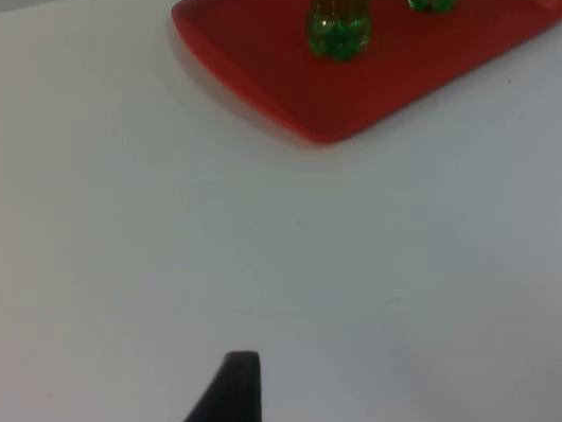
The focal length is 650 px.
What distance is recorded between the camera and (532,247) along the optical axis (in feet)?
1.62

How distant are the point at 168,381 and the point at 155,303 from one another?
2.39 inches

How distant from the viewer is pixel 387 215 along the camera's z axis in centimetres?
51.4

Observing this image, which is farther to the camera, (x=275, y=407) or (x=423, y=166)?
(x=423, y=166)

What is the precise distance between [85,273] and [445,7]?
456 millimetres

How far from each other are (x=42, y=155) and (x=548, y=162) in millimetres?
428

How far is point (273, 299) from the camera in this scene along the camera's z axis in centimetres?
46.4

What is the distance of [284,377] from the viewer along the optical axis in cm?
42.5

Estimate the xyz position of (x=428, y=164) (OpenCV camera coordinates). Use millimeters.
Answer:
(125, -39, 550)

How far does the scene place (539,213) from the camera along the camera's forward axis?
20.30 inches

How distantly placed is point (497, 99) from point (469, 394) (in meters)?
0.30

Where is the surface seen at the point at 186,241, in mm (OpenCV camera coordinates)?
(-73, 23, 498)

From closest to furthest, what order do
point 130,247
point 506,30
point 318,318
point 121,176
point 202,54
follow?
point 318,318
point 130,247
point 121,176
point 202,54
point 506,30

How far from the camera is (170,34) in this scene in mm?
671

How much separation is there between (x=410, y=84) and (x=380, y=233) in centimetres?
17.8

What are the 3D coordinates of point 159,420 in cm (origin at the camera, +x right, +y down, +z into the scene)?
(-7.6, 13.1, 40.7)

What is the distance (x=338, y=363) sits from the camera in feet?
1.42

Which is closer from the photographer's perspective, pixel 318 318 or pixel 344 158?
pixel 318 318

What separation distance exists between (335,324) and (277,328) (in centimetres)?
4.1

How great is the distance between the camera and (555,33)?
2.194 ft

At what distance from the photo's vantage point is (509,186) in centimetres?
53.4

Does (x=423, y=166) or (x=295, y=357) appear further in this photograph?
(x=423, y=166)

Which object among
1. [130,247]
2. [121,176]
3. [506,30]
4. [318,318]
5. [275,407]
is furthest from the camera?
[506,30]
